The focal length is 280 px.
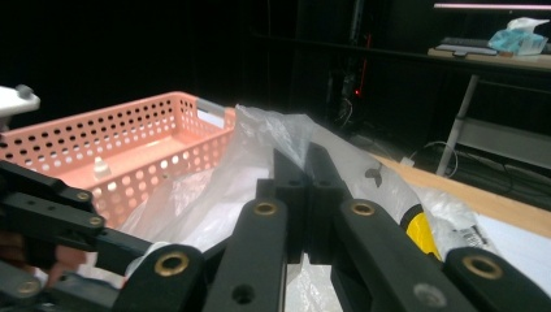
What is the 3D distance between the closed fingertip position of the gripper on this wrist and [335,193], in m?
0.035

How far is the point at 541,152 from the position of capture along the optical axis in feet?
4.197

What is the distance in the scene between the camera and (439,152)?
5.113ft

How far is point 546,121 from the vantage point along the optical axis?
124.9 cm

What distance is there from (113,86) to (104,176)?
86.4 cm

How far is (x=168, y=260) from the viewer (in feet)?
0.190

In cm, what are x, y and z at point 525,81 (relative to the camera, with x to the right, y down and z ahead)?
(71.2, -21.5, 79.4)

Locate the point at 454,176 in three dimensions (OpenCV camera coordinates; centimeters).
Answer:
(96.1, 10.3, 149.7)

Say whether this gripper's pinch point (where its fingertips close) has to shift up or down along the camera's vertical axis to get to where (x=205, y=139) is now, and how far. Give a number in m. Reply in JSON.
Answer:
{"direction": "up", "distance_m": 0.030}

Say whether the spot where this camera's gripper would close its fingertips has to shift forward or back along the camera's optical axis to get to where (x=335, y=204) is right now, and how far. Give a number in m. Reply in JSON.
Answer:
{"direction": "back", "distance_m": 0.034}

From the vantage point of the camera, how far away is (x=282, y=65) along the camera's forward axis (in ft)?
5.018

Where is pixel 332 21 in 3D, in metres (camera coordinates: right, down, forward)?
(0.335, -0.787, 1.631)

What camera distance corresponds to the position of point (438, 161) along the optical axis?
154.8 cm

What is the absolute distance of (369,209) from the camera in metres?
0.072

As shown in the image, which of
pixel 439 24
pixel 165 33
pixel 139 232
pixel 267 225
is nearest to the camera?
pixel 267 225

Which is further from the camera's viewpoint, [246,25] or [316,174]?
[246,25]

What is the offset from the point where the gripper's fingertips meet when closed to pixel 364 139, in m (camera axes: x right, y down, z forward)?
(0.596, -0.124, 1.780)

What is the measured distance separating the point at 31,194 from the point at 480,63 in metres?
1.086

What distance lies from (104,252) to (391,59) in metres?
1.050

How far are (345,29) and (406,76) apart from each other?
1.568 ft

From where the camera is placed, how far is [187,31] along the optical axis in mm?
1186

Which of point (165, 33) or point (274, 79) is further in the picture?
point (274, 79)

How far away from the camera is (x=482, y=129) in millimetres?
1393

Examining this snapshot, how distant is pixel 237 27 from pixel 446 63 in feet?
2.950

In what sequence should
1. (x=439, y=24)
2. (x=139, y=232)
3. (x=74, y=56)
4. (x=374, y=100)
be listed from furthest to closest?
1. (x=374, y=100)
2. (x=439, y=24)
3. (x=74, y=56)
4. (x=139, y=232)

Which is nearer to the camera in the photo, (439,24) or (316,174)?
(316,174)

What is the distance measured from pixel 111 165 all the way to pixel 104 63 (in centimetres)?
71.0
